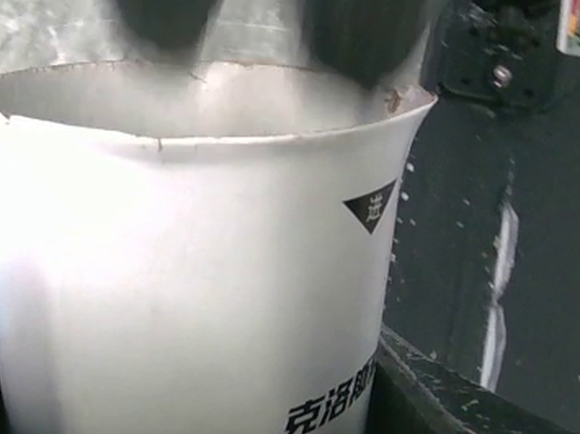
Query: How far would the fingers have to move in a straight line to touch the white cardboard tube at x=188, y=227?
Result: Around 0.081 meters
